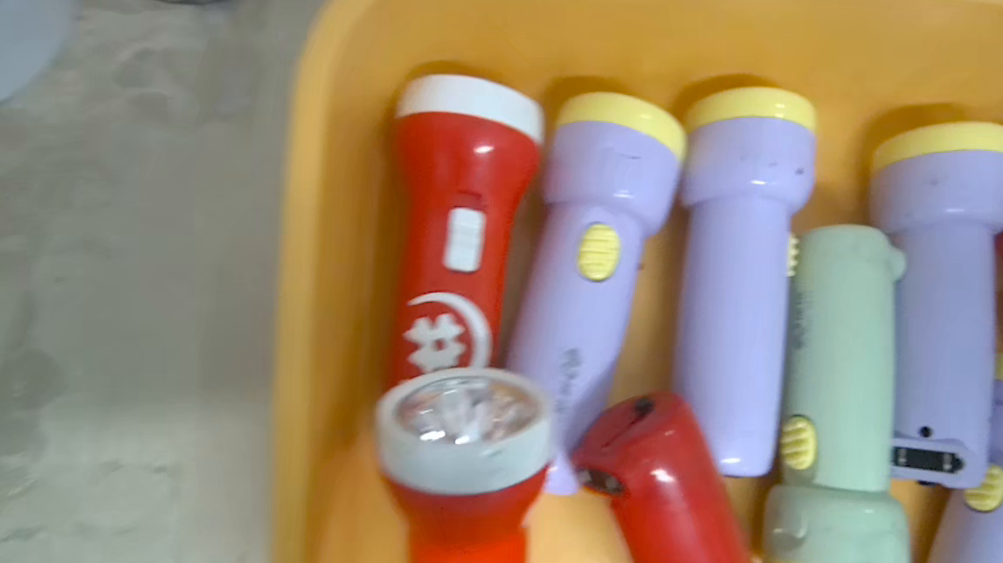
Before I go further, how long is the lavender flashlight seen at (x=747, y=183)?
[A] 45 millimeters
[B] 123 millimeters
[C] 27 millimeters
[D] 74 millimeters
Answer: B
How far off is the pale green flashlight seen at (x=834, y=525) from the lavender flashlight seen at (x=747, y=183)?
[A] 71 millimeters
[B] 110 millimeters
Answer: B
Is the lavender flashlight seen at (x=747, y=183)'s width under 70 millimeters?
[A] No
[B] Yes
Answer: B
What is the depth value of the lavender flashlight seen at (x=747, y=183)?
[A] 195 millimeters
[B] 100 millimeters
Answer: A
